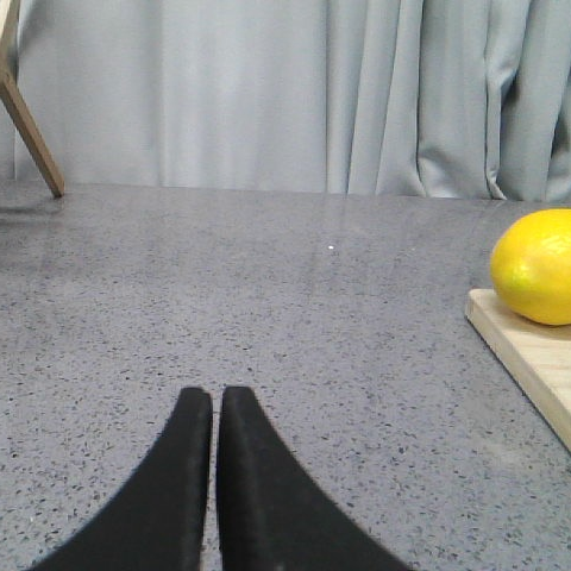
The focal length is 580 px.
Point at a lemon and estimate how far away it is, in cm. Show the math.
Position in the image: (545, 255)
Endpoints: (543, 209), (543, 322)
Size in the image = 322 - 209 = 113 px
True size ~ 6.5 cm
Depth = focal length * true size / size in the image = 580 * 6.5 / 113 = 33.4 cm
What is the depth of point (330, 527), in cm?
7.0
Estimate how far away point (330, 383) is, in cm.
31.0
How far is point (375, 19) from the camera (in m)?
0.624
